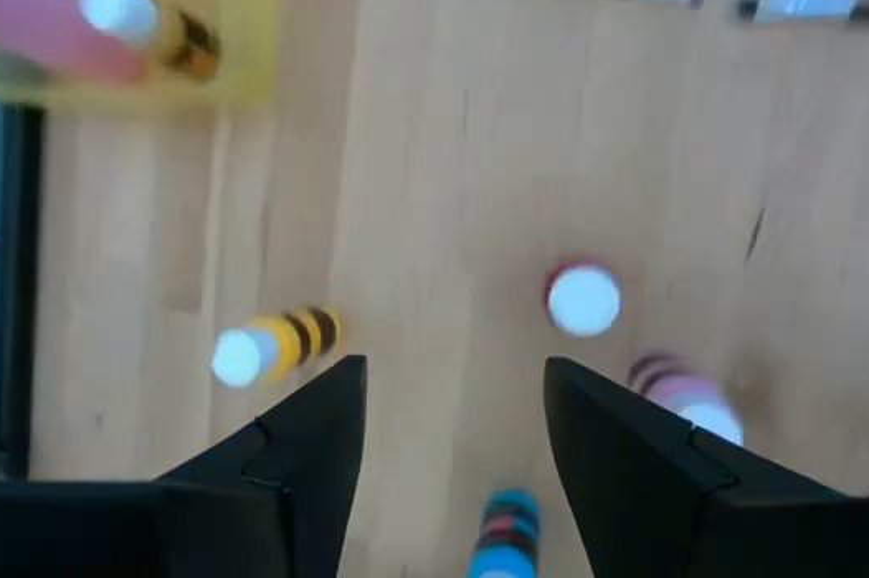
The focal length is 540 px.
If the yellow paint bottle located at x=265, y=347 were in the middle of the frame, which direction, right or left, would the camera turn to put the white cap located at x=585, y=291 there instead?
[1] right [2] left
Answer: [1] right
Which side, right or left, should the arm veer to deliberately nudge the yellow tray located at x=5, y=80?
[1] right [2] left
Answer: [2] left
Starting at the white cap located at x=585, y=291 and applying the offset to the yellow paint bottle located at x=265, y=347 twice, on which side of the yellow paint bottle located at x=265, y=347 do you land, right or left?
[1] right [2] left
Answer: [2] left
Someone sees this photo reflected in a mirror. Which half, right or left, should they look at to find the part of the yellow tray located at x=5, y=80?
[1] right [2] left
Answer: [1] right
